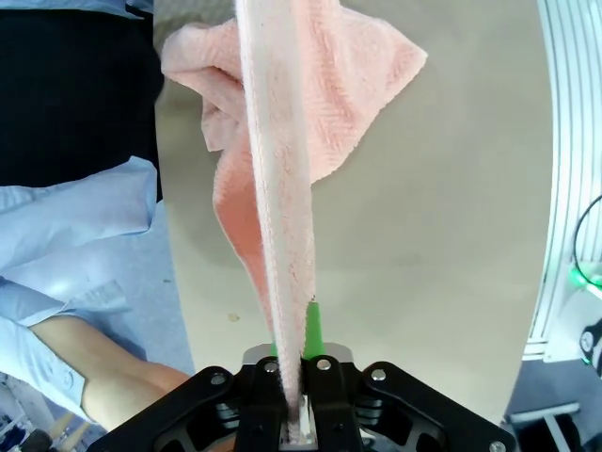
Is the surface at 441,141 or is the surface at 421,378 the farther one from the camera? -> The surface at 421,378
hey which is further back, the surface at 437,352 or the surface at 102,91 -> The surface at 437,352
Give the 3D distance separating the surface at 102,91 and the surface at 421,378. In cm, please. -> 66.5 centimeters
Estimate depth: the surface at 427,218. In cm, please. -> 44.9 centimeters
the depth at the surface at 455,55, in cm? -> 38.2 centimeters
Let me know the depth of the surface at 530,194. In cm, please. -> 40.7 centimeters
